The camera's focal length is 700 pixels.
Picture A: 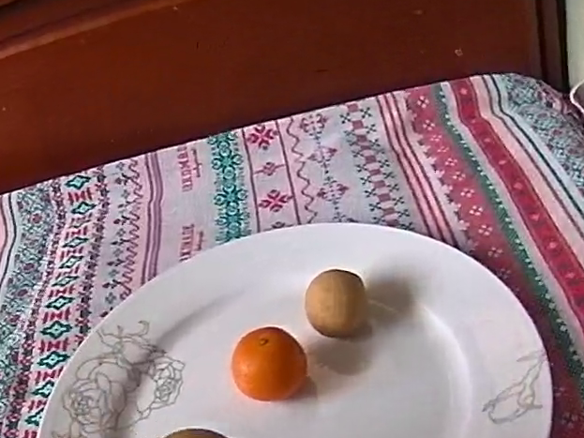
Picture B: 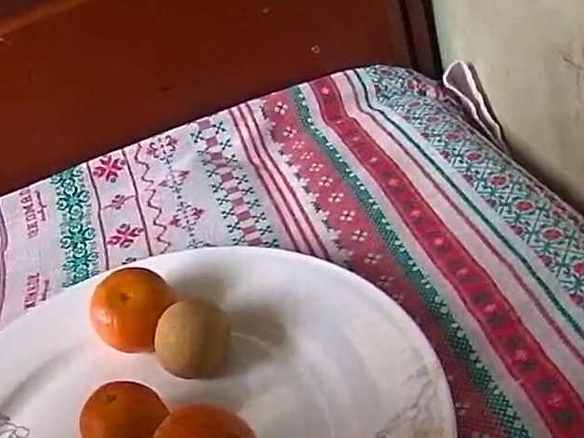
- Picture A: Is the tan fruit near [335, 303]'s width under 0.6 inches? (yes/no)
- no
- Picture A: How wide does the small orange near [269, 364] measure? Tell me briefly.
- roughly 1.2 inches
